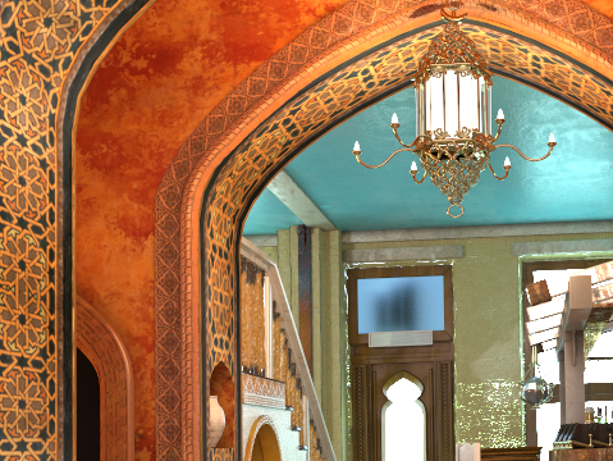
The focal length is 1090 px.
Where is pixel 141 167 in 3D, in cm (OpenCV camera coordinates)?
(-115, -42, 828)

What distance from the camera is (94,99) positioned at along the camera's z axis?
8.44m

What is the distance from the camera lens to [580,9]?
782 cm

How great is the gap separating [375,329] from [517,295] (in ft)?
6.88

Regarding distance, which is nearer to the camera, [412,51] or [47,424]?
[47,424]

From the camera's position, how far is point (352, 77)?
8.52 metres

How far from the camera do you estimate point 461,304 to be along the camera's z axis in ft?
50.5

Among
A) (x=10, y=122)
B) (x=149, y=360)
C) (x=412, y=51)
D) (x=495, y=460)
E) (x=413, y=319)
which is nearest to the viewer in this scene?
(x=10, y=122)

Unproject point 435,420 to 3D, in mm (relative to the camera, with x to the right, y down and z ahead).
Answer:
(1830, 2684, 15324)

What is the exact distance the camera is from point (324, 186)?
13.3 meters

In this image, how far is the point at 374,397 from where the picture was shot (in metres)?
15.6

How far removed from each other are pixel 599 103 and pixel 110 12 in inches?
156

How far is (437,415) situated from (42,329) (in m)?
10.5

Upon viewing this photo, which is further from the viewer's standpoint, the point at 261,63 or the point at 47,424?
the point at 261,63

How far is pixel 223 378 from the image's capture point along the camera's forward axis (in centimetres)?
874

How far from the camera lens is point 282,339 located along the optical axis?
11.0 m

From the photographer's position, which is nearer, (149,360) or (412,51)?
(149,360)

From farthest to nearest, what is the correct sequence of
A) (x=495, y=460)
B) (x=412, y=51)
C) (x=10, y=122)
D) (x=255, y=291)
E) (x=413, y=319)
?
(x=413, y=319)
(x=495, y=460)
(x=255, y=291)
(x=412, y=51)
(x=10, y=122)

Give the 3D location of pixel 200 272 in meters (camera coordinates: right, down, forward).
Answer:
(-0.74, 0.31, 8.10)

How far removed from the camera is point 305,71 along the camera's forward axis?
318 inches

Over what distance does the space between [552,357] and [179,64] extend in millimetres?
8521

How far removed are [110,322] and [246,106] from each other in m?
1.79

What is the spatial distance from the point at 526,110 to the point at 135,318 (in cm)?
434
